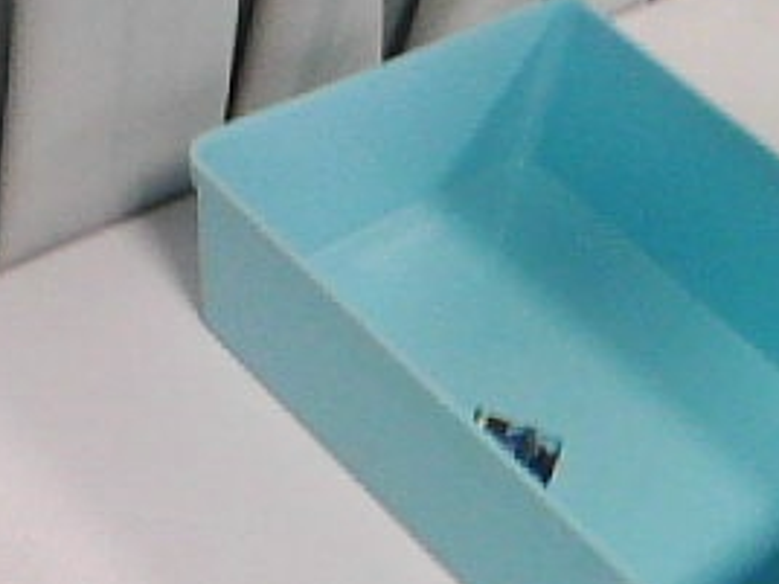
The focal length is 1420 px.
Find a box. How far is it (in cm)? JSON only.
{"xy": [396, 387], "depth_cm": 55.4}
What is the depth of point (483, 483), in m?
0.542
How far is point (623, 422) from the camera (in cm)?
67.2
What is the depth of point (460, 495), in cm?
56.0
